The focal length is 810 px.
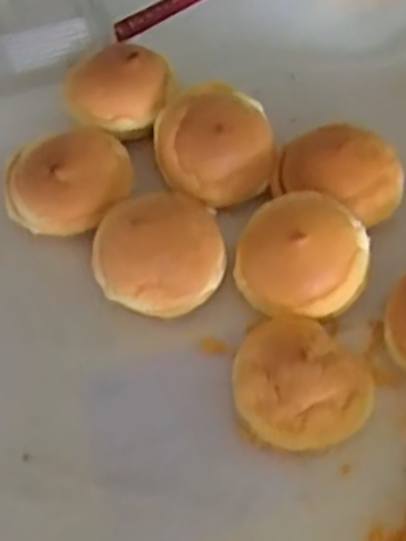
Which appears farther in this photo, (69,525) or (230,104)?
(230,104)

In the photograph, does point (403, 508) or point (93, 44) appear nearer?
point (403, 508)

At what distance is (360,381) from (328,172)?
143 millimetres

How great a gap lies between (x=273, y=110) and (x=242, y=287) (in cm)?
19.3

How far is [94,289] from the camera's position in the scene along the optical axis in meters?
0.536

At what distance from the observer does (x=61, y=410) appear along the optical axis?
51.1 centimetres

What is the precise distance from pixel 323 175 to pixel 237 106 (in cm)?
7.7

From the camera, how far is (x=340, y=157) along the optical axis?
1.785 ft

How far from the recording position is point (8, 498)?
486 millimetres

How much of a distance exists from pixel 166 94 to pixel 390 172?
0.575 feet

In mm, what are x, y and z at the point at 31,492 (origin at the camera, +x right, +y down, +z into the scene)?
(-98, 127, 488)

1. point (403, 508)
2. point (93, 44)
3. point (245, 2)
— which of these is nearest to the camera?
point (403, 508)

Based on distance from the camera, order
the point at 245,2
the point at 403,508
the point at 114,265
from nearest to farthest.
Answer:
the point at 403,508 < the point at 114,265 < the point at 245,2

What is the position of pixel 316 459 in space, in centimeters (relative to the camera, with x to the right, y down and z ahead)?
(6.7, 11.1, 48.5)

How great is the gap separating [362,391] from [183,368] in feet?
0.369

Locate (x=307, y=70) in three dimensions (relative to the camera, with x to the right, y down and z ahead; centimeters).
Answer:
(8.7, -16.8, 66.7)

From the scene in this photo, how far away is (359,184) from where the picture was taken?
536mm

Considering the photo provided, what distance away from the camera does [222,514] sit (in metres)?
0.472

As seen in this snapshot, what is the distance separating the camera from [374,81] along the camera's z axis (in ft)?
2.150

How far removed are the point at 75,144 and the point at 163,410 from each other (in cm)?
19.6

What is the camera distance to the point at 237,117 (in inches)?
21.92

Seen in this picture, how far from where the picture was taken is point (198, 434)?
19.51 inches
